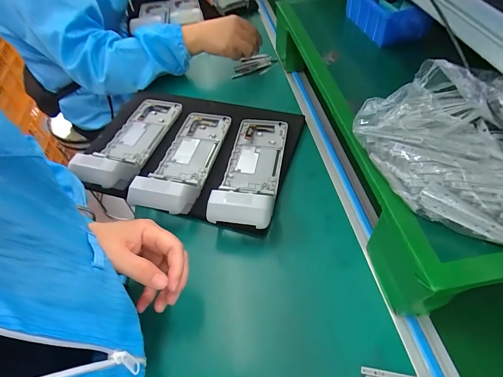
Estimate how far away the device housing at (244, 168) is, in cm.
43.2
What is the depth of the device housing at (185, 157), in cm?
45.1
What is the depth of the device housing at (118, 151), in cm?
48.5
